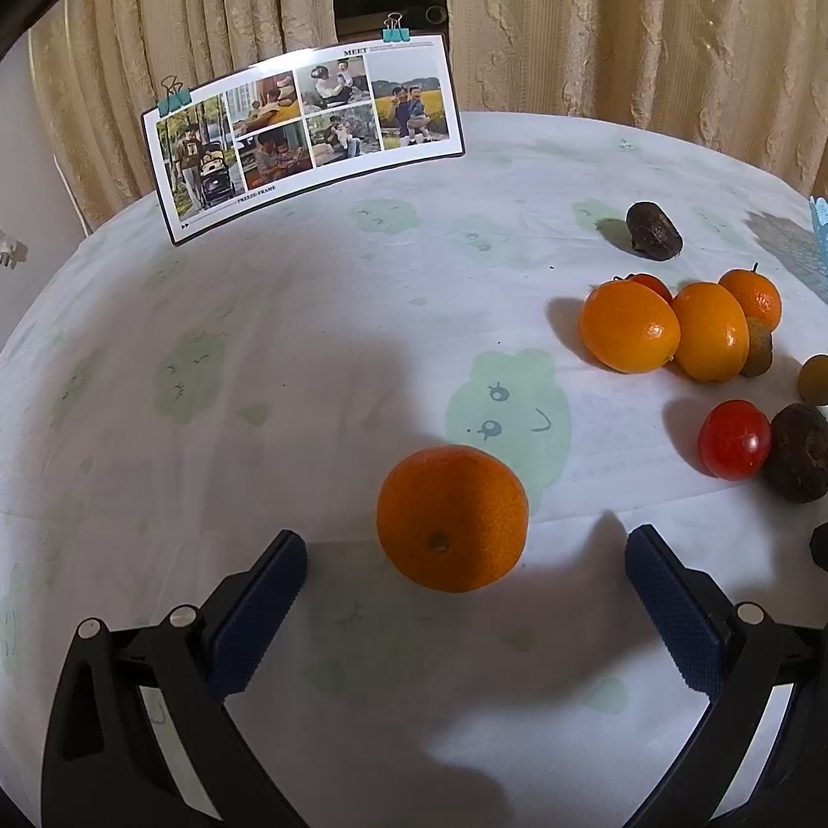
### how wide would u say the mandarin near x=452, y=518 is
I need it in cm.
3.8 centimetres

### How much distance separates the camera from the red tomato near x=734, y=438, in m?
0.112 metres

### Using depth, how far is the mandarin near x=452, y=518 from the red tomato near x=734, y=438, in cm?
10.0 centimetres

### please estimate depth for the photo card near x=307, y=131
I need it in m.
0.259 metres

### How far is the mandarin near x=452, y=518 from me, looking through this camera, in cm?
8.6 centimetres

